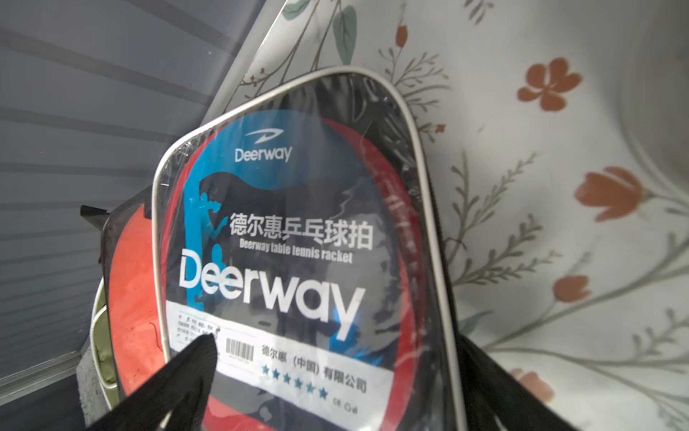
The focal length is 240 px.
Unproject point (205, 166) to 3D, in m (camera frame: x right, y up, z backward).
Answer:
(-0.072, 0.024, -0.135)

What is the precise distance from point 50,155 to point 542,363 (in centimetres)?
35.3

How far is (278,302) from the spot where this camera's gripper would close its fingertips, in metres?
0.03

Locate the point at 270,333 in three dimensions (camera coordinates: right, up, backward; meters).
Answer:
(-0.030, -0.053, -0.112)

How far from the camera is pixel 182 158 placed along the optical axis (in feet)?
0.48

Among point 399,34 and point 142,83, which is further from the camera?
point 142,83

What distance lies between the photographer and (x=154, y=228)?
155 millimetres

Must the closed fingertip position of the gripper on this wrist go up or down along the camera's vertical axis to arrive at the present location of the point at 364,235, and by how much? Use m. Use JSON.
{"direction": "up", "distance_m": 0.042}

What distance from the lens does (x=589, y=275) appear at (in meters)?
0.09

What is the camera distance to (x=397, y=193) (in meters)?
0.09

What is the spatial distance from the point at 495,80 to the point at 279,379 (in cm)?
15.0

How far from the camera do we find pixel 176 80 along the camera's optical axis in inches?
7.94

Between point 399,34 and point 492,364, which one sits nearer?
point 492,364

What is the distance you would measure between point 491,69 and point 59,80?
0.26m

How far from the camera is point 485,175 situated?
100mm

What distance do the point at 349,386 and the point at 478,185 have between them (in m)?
0.09

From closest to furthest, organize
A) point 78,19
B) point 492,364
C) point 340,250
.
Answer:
point 492,364 → point 340,250 → point 78,19

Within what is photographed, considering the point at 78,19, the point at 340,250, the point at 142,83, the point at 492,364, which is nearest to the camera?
the point at 492,364

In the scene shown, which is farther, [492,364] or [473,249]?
[473,249]

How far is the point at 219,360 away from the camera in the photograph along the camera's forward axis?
0.12m

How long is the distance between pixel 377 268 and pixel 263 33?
0.17 metres

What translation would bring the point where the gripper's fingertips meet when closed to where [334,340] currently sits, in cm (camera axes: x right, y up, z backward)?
(-0.1, 0.2, -0.3)

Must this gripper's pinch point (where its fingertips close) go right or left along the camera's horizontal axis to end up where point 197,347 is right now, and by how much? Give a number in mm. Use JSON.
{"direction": "left", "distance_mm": 49}

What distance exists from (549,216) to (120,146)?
32.1 centimetres

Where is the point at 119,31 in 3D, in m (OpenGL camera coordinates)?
(-0.139, 0.109, -0.155)

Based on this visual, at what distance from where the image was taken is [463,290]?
0.351 ft

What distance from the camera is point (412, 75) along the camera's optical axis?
0.11 meters
